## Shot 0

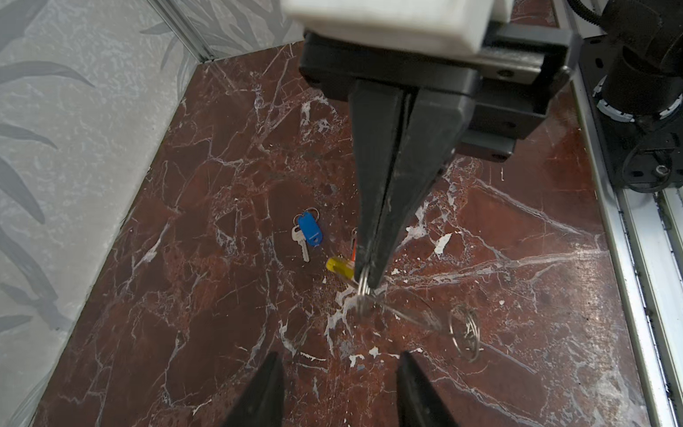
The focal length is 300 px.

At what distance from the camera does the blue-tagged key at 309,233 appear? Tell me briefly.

Its depth is about 39.6 cm.

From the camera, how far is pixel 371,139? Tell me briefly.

Depth: 11.5 cm.

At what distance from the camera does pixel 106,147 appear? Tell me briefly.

I'd say 55.2 cm.

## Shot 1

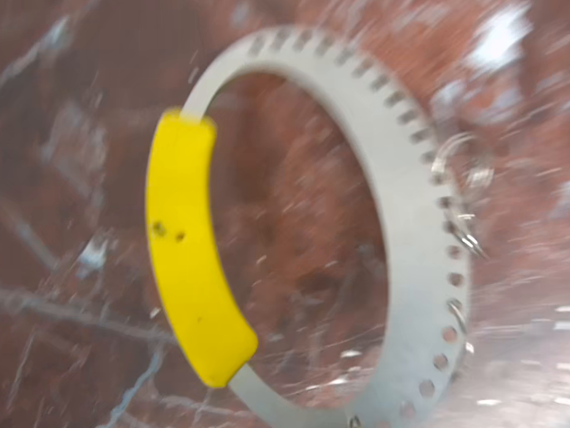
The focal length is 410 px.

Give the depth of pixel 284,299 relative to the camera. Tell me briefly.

Around 16.2 cm.

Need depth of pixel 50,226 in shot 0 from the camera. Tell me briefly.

Depth: 47.8 cm.

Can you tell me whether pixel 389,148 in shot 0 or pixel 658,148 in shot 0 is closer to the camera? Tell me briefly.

Pixel 389,148 in shot 0 is closer to the camera.

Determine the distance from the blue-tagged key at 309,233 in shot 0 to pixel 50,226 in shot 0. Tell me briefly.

approx 43.7 cm

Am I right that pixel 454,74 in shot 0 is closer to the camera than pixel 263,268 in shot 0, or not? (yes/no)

yes

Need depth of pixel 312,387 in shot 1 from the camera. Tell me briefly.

Roughly 15.8 cm from the viewpoint.

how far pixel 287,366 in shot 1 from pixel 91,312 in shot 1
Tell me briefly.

Approximately 8.4 cm.

